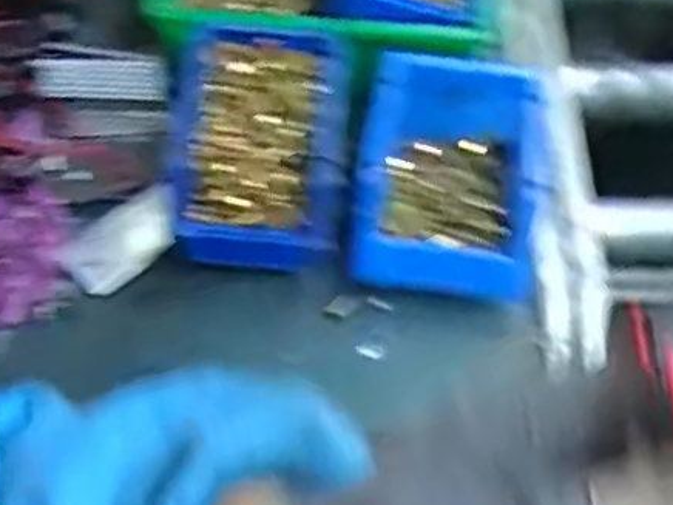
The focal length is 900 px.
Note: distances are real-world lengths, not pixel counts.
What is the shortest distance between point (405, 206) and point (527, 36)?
26.5cm

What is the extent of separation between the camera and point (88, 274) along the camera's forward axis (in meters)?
0.574

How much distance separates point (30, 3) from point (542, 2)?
45.4 centimetres

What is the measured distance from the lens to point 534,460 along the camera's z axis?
0.181 metres

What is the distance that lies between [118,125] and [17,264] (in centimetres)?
13.0

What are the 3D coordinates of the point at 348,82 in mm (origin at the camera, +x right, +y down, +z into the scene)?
(8, -114, 609)

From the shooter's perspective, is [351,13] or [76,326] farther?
[351,13]

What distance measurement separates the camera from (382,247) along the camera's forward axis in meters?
0.558

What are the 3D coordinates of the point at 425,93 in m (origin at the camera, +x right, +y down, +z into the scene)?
(0.059, -0.106, 0.608)

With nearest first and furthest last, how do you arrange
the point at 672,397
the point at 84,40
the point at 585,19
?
the point at 672,397
the point at 84,40
the point at 585,19

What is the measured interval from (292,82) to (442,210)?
13.2 centimetres

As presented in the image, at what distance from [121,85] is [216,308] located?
0.644ft

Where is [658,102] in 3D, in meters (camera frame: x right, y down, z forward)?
(0.275, -0.128, 0.781)

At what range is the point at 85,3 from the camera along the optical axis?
712mm

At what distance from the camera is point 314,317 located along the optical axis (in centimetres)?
56.8

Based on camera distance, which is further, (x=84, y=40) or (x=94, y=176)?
(x=84, y=40)

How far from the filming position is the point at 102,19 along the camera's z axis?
706mm

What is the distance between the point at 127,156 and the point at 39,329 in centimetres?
14.0

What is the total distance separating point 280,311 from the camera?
1.870ft

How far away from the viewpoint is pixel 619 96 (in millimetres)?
774

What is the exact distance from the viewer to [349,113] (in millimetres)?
600

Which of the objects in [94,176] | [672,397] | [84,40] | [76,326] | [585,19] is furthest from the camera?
[585,19]

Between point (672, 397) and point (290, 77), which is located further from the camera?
point (290, 77)
